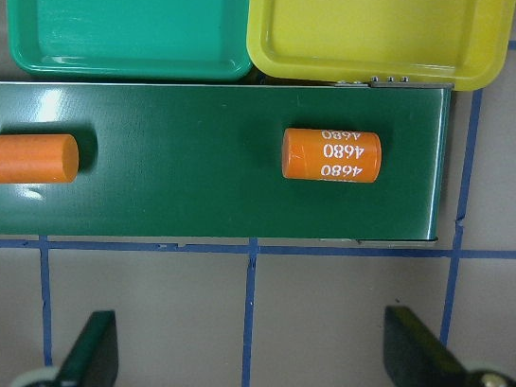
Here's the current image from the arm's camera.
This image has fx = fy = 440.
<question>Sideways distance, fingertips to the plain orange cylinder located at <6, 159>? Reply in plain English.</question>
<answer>Roughly 198 mm to the left.</answer>
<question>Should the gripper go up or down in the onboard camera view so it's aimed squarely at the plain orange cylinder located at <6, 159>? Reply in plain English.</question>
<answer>The answer is up.</answer>
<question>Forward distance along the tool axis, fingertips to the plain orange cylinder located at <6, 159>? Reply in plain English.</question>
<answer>That'd be 236 mm.</answer>
